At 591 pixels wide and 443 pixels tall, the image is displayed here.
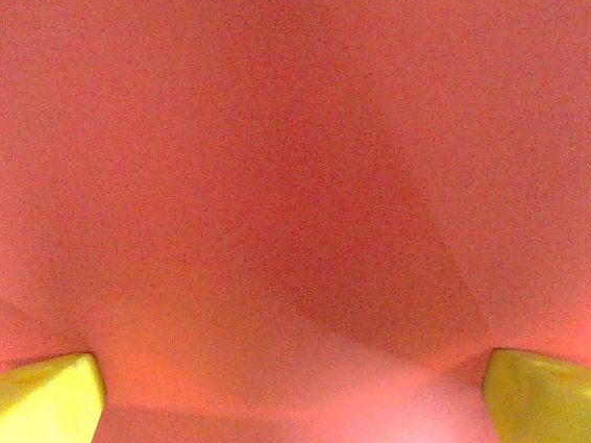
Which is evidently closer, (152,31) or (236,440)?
(152,31)

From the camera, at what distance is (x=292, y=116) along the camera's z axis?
67 mm

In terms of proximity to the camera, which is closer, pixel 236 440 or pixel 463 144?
pixel 463 144

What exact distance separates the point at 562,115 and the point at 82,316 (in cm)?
9.7

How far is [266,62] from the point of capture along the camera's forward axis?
0.06 meters

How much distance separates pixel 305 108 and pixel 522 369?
6.5 centimetres

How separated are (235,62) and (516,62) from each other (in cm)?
4.4

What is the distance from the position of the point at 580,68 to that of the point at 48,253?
98mm

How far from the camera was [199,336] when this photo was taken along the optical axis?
8.6 centimetres

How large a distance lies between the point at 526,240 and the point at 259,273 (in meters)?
0.05

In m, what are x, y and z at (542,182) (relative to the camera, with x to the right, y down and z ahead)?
(0.044, -0.007, 0.073)

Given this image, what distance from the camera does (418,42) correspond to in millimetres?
63

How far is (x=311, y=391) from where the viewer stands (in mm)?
93

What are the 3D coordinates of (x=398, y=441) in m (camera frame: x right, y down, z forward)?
(0.025, 0.054, 0.101)

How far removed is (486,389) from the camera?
9.4cm

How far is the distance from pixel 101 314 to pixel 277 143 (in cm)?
5.2

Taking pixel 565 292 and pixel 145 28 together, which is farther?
pixel 565 292

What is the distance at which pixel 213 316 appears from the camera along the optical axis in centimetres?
8.4

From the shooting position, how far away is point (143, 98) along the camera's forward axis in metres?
0.07

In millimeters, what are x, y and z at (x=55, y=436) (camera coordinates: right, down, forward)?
(-46, 41, 76)

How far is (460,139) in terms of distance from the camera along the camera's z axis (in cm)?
6.9
